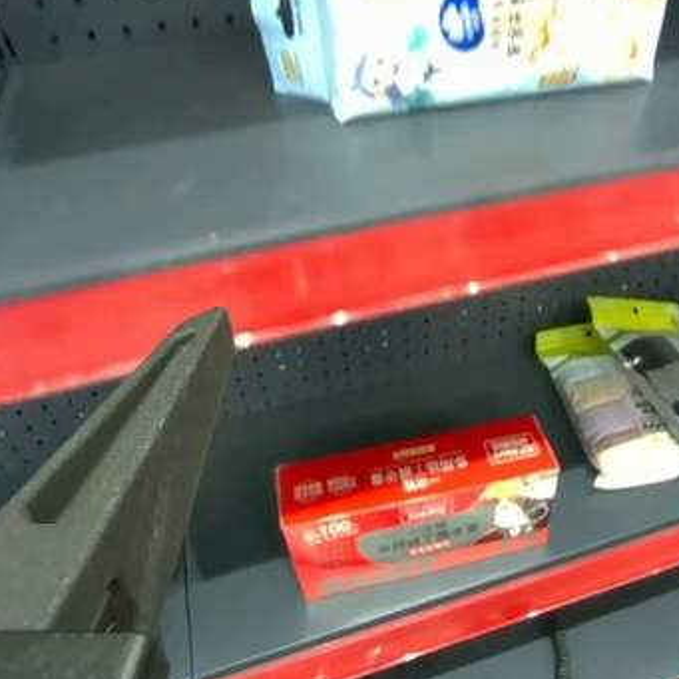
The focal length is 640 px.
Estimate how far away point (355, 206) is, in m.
0.302
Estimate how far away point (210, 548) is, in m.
0.624
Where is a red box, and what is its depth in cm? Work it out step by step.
Pixel: (421, 500)
Endpoints: (284, 536), (559, 471)
Size in pixels = sqrt((559 - 284)^2 + (536 - 471)^2) = 283 px
Actual size ≈ 23.2 cm
Distance from the camera = focal length * actual size / size in pixels = 640 * 23.2 / 283 = 52.5 cm
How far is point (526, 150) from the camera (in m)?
0.341
